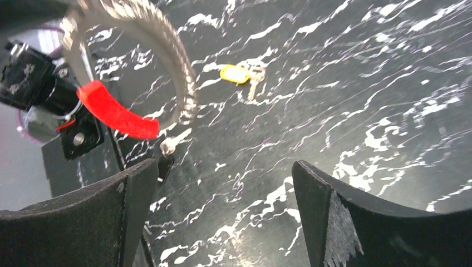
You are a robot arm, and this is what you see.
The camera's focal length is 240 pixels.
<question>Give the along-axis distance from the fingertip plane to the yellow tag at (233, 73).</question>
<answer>22.0 cm.</answer>
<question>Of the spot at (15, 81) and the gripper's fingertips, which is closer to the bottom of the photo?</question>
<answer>The gripper's fingertips.</answer>
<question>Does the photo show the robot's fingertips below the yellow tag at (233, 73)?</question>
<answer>Yes.</answer>
